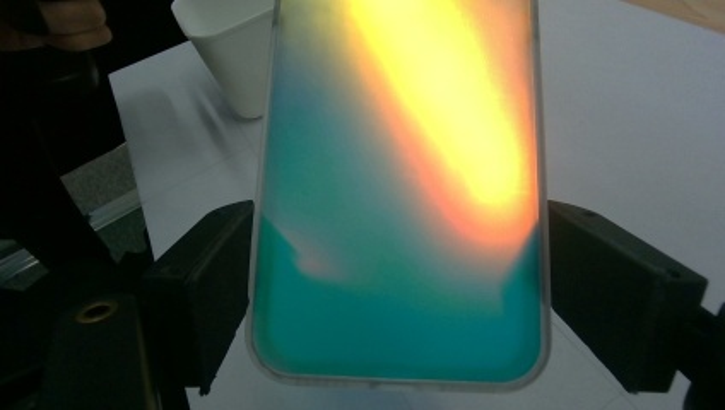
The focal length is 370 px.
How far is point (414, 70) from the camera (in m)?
0.085
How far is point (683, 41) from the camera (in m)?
0.324
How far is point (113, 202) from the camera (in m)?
1.525
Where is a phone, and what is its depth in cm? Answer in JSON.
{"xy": [399, 287], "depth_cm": 7.8}
